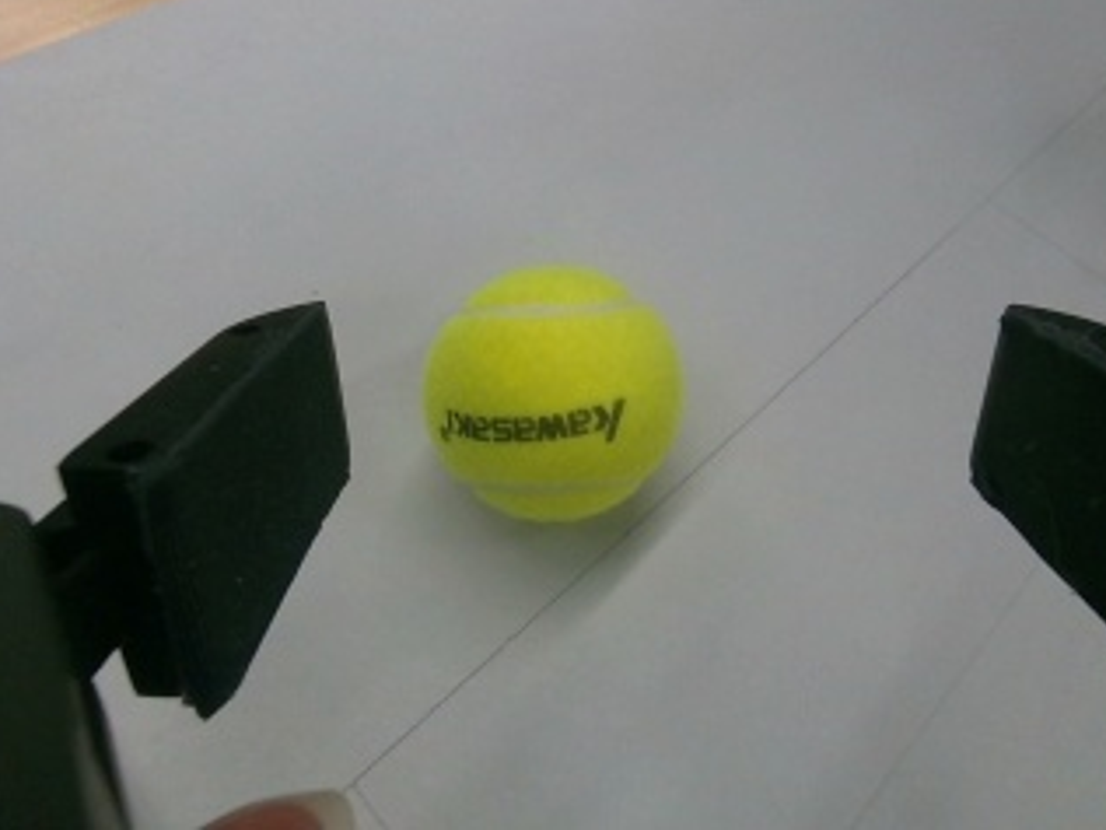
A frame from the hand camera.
Query: Judging by the image, how wide do you think the ball is? Give it in millimetres.
Result: 60 mm.
